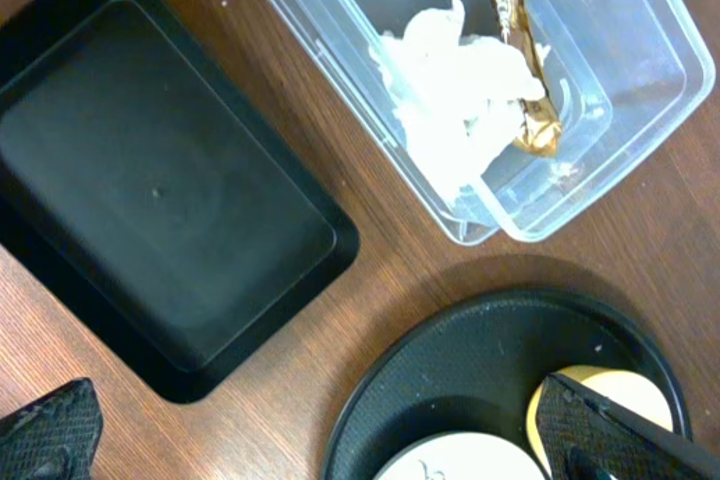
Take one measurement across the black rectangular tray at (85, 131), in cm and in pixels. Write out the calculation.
True size ≈ 19.6 cm
Opposite edges: (31, 270), (234, 88)
Apparent size = sqrt((234 - 31)^2 + (270 - 88)^2) = 273 px
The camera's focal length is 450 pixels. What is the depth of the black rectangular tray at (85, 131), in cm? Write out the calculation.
Depth = focal length * true size / apparent size = 450 * 19.6 / 273 = 32.3 cm
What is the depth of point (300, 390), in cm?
37.9
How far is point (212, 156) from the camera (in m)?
0.35
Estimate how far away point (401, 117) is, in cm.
35.5
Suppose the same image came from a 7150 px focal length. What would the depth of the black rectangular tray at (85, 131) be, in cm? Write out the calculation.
Depth = focal length * true size / apparent size = 7150 * 19.6 / 273 = 513.3 cm
